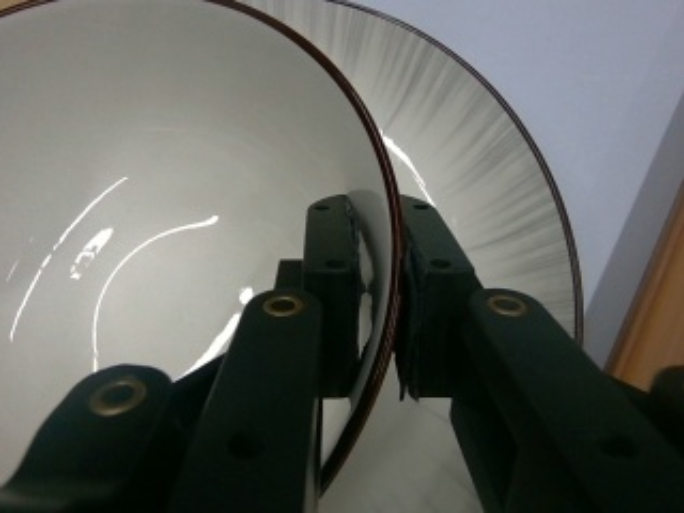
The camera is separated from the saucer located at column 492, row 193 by 12.8 cm.
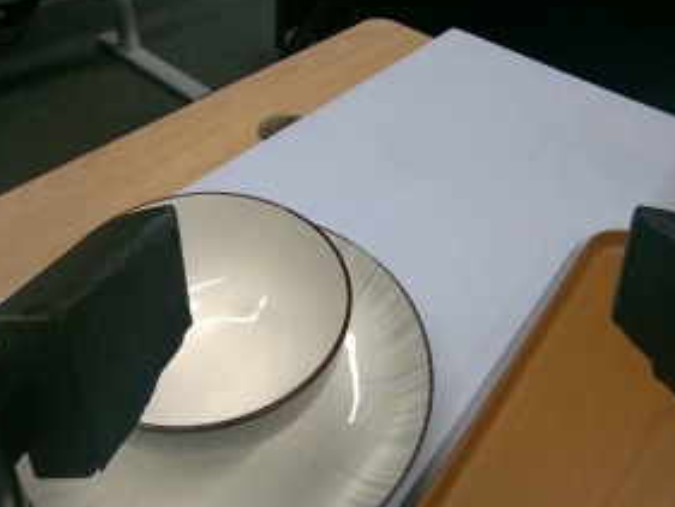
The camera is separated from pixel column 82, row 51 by 182.8 cm.
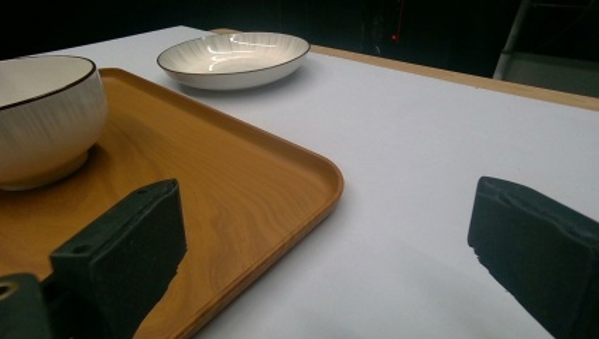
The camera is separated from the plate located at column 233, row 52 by 42.5 cm.
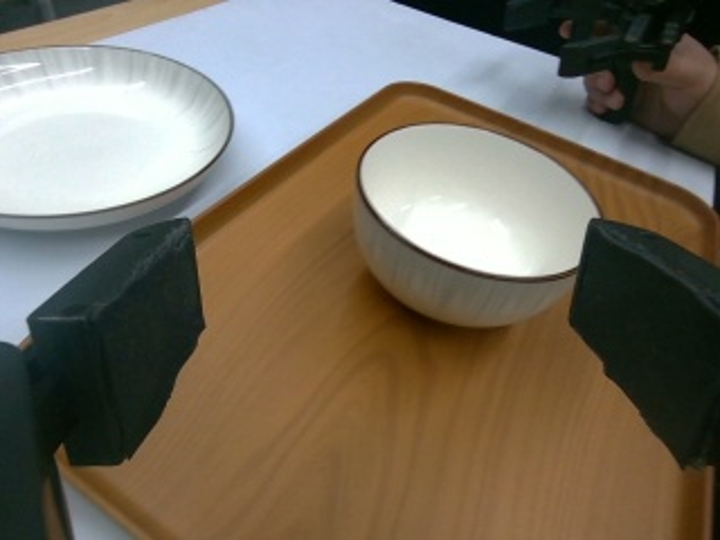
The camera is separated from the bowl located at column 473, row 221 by 27.4 cm.
